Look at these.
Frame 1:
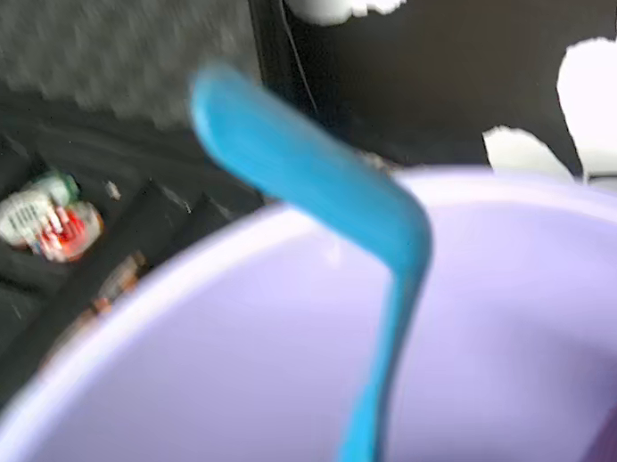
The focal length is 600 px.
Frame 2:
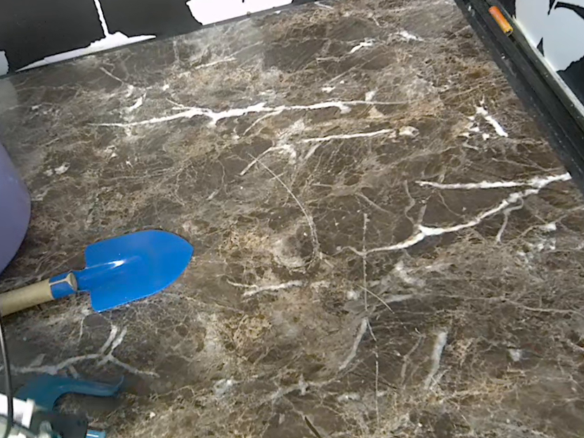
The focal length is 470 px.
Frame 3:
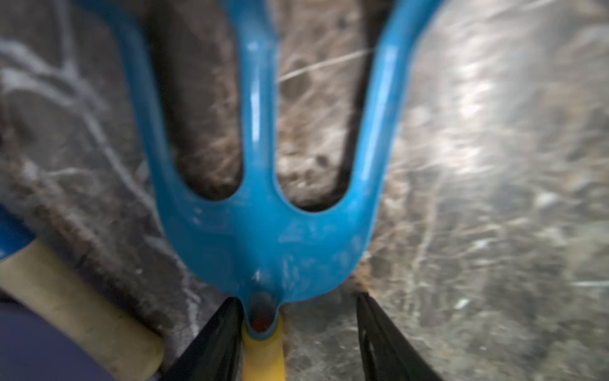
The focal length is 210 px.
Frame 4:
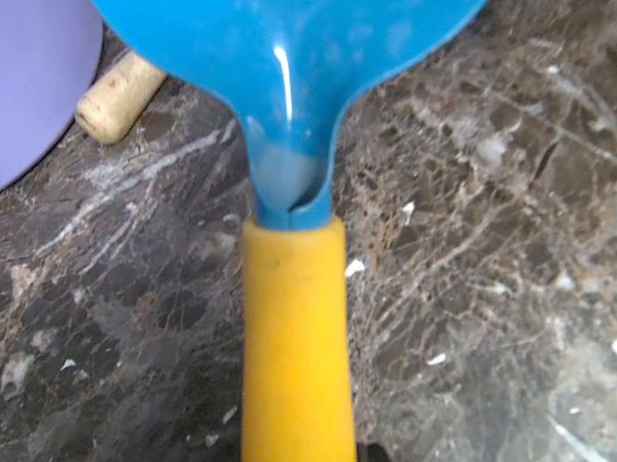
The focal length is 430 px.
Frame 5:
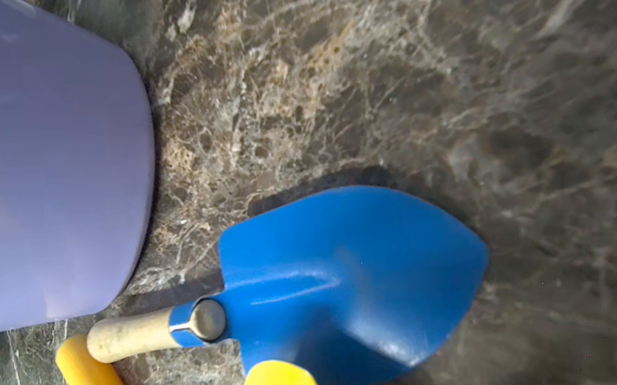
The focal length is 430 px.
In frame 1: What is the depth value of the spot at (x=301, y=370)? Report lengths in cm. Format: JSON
{"answer_cm": 18.9}
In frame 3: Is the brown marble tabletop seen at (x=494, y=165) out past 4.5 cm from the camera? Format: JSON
{"answer": true}
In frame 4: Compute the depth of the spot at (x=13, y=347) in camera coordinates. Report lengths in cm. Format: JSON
{"answer_cm": 17.1}
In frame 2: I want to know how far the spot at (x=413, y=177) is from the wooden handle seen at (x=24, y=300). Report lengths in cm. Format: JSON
{"answer_cm": 35.1}
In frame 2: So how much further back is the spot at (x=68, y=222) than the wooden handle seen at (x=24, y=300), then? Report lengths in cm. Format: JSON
{"answer_cm": 6.0}
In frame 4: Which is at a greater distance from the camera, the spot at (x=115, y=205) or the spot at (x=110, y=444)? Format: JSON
{"answer": "spot at (x=115, y=205)"}
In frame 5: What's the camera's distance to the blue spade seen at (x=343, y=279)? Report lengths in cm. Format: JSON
{"answer_cm": 13.3}
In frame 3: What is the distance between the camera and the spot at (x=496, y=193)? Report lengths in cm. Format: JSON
{"answer_cm": 6.5}
